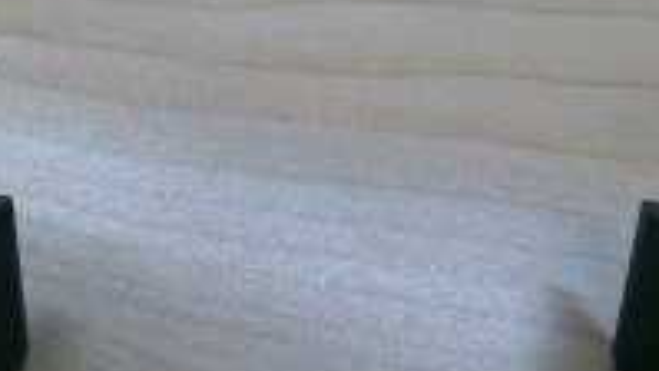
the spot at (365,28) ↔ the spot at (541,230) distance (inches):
2.4
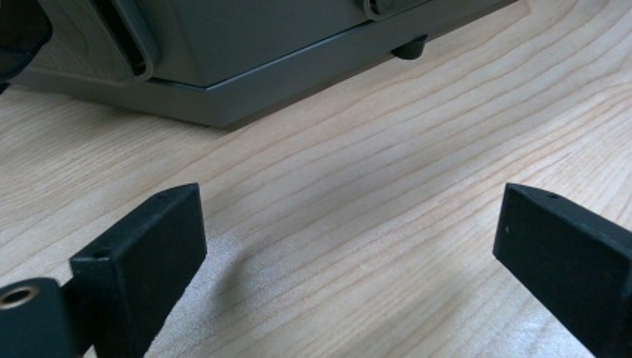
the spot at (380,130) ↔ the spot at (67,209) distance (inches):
3.0
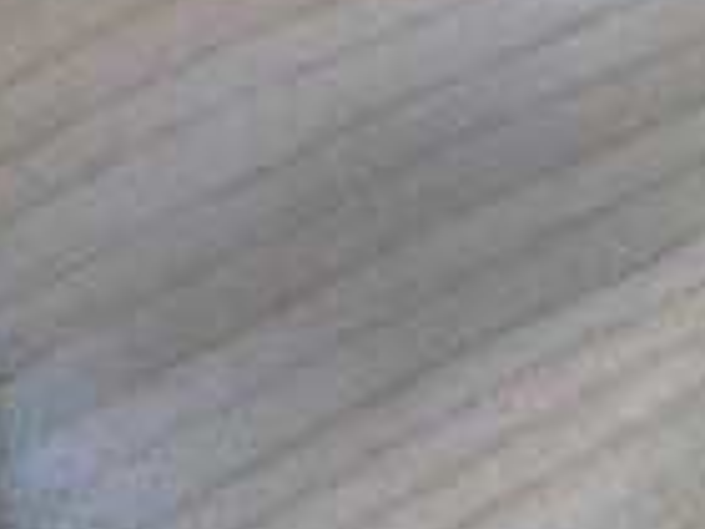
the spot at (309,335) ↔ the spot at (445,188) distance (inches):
0.5
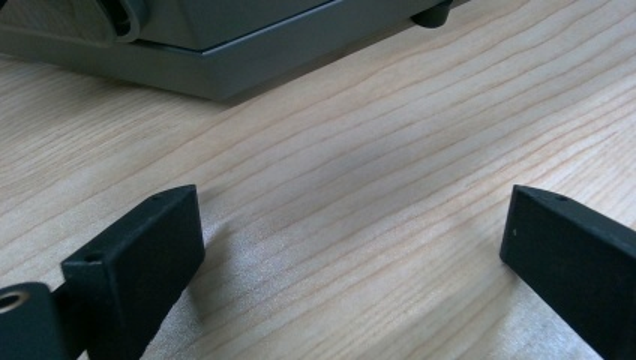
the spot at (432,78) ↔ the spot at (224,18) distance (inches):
2.0
